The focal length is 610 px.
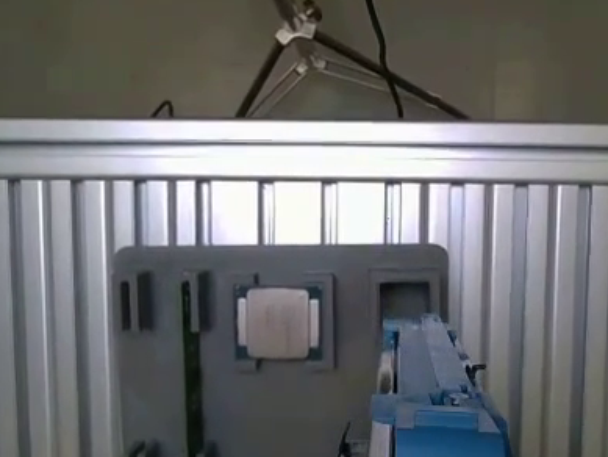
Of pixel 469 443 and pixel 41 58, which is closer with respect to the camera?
pixel 469 443

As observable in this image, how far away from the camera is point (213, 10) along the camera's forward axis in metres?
1.22

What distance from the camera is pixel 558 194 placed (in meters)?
0.37

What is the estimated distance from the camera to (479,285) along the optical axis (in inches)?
14.74

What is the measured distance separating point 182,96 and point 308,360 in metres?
0.94

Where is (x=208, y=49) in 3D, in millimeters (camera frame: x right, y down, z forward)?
(-178, -339, 1218)

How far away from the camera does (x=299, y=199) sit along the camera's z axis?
0.39 meters

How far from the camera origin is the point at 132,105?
1.24 m

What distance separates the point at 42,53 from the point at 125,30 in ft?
0.55

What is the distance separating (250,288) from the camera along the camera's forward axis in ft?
1.22

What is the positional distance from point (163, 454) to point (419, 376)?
0.29 meters

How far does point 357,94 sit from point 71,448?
85.8 centimetres

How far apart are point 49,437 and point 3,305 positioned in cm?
9.0

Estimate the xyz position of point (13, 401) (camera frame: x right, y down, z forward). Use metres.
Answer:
(-0.187, 0.113, 0.411)

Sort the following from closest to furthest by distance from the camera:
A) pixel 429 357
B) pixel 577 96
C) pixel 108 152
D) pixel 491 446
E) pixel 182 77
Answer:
pixel 491 446 → pixel 429 357 → pixel 108 152 → pixel 577 96 → pixel 182 77

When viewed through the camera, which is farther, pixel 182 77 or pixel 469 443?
pixel 182 77

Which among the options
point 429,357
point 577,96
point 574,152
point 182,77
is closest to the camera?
point 429,357

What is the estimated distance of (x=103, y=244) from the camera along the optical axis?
40.4 cm

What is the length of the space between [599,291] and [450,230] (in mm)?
102

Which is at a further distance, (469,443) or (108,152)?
(108,152)

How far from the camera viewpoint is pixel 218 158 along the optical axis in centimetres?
39.5

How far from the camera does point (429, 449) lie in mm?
99

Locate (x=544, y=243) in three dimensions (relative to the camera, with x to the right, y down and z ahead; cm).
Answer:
(15.1, 0.9, 37.0)
